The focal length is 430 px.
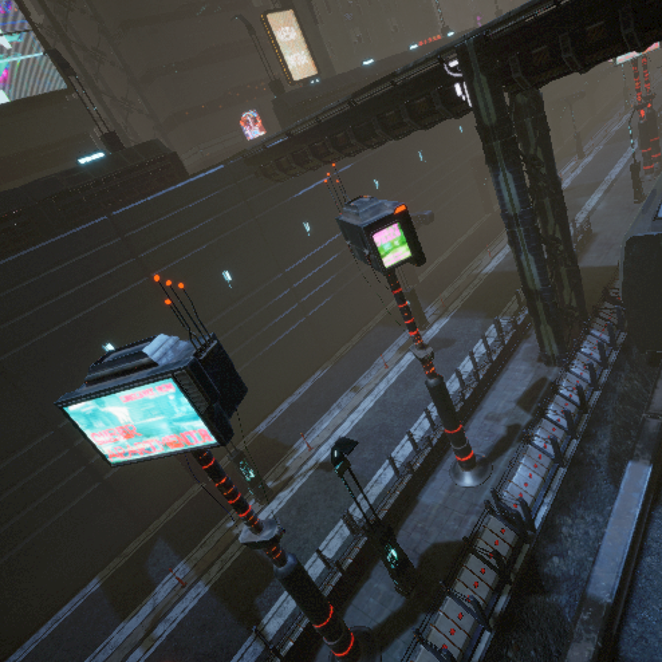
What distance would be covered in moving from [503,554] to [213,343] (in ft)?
30.8

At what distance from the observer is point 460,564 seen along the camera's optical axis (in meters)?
11.8

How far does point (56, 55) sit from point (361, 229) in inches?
724

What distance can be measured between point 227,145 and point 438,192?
1639 cm

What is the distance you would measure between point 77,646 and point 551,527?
52.7ft

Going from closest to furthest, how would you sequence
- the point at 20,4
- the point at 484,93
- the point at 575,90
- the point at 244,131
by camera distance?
the point at 484,93
the point at 20,4
the point at 244,131
the point at 575,90

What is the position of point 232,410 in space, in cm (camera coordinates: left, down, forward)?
(160, 130, 734)

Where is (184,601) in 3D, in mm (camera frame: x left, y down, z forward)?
(4834, 9003, 15317)

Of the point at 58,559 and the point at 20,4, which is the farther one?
the point at 20,4

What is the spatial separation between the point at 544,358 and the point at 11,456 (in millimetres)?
20218

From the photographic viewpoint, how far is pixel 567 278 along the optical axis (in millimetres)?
16668

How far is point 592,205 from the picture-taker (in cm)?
2790

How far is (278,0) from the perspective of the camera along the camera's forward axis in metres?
27.6

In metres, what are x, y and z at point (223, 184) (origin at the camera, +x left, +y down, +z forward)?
(5.10, -7.10, 20.78)

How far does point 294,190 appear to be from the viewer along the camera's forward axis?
23318 millimetres

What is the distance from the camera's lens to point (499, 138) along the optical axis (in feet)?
42.0

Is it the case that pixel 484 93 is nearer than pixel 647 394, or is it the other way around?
pixel 484 93

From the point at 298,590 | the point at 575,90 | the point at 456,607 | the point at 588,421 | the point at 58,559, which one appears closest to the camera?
the point at 298,590

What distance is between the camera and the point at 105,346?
18.1 meters

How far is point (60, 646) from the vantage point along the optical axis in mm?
16161

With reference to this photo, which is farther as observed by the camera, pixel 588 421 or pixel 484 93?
pixel 588 421

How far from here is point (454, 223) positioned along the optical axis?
109 feet

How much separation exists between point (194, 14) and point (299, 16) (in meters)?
9.38
